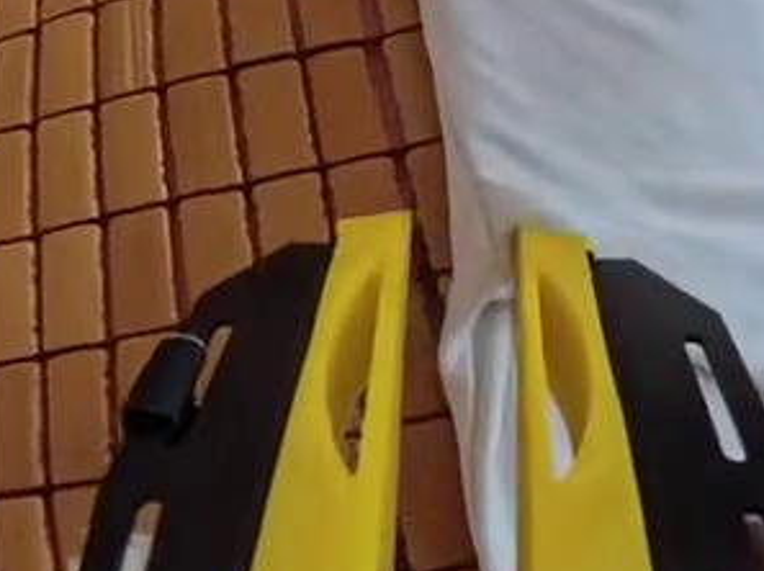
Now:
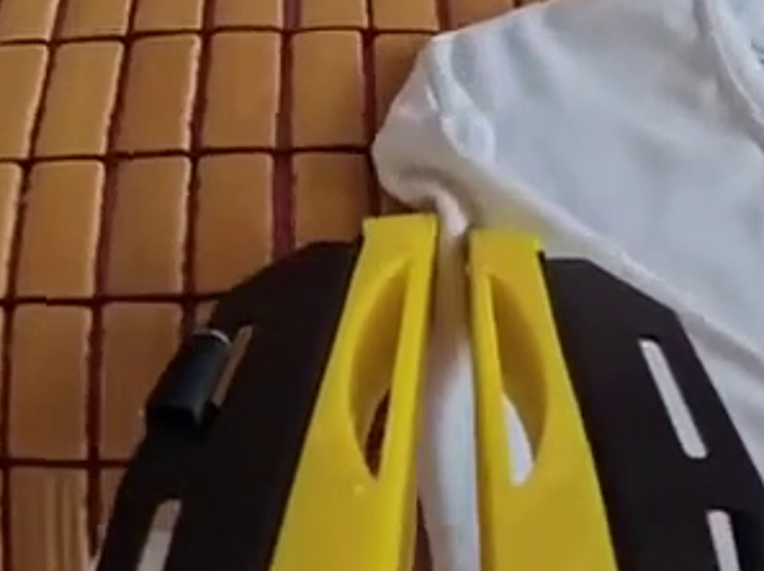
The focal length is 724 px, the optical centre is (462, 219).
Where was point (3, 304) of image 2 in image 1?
out of view
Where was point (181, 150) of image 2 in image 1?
out of view
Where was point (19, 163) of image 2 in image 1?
out of view
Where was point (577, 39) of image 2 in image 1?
out of view
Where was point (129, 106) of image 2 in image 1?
out of view
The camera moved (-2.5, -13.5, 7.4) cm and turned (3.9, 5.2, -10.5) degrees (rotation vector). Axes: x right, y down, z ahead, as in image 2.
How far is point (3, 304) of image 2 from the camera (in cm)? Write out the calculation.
Match in image 1: out of view, so can't triangulate
Depth ≈ 15.6 cm
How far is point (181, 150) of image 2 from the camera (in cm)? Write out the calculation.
Match in image 1: out of view, so can't triangulate
Depth ≈ 17.9 cm
